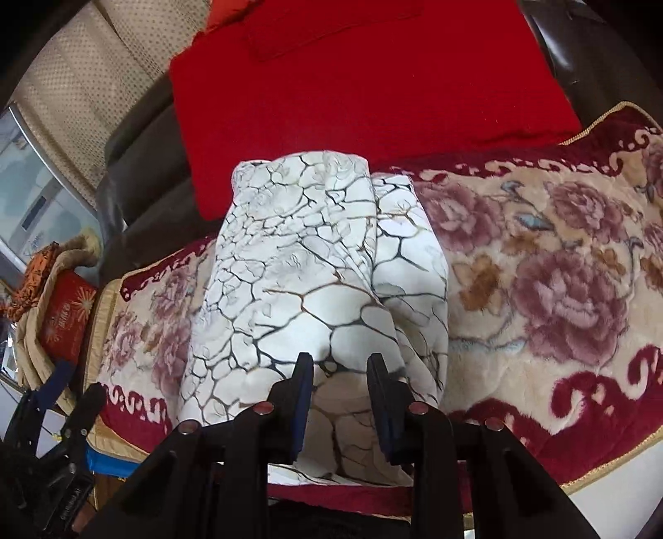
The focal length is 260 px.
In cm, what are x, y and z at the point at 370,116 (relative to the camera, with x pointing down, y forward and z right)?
(-31.6, 37.7, 6.2)

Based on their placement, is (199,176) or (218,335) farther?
(199,176)

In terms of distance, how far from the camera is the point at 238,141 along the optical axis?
437 mm

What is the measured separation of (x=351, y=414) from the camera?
0.365 ft

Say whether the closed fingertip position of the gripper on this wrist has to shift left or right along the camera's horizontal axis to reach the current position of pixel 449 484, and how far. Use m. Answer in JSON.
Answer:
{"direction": "right", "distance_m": 0.027}

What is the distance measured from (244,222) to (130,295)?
62.1 centimetres

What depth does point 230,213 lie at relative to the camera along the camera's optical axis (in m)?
0.293

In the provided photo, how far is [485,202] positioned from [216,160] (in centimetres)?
51.5

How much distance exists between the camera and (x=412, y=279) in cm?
18.3

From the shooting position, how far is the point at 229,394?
15.2 cm

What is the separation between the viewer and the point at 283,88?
382mm

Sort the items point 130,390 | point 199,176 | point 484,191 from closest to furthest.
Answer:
point 484,191 < point 130,390 < point 199,176

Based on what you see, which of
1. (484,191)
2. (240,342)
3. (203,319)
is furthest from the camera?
(484,191)

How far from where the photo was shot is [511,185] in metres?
0.264

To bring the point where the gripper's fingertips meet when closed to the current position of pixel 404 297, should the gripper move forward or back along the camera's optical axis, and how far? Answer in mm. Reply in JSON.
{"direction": "forward", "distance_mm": 49}

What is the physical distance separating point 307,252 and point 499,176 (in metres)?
0.298

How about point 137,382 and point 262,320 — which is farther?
point 137,382

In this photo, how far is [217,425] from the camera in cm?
7.4

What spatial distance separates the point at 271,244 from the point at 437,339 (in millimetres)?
166

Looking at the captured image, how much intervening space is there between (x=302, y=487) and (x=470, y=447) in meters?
0.210

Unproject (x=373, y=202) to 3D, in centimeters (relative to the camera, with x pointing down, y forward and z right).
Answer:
(-7.8, 21.1, 3.2)

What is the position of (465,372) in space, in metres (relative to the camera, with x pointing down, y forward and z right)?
(0.063, 0.177, 0.102)

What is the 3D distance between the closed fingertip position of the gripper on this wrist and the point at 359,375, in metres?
0.015

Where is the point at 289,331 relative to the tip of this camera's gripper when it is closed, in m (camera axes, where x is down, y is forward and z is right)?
(-0.012, 0.030, -0.030)

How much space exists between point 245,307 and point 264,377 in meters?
0.067

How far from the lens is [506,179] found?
0.273m

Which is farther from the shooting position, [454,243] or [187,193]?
[187,193]
